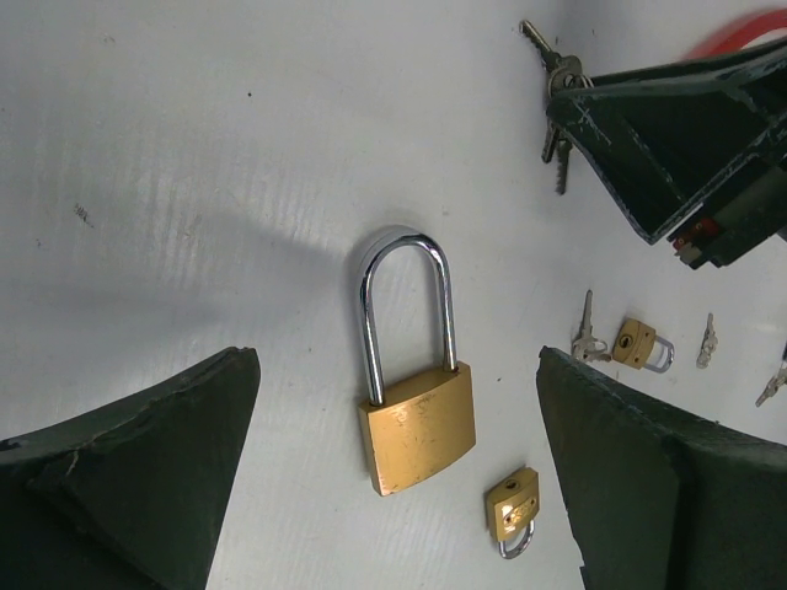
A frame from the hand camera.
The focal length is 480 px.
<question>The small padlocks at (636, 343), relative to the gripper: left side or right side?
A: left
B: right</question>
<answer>B</answer>
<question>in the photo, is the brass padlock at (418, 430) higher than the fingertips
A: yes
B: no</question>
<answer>B</answer>
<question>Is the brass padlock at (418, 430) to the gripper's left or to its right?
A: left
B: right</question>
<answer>B</answer>
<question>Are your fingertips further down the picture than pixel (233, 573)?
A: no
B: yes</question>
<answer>A</answer>
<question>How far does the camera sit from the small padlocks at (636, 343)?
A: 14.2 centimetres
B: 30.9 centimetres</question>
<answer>B</answer>
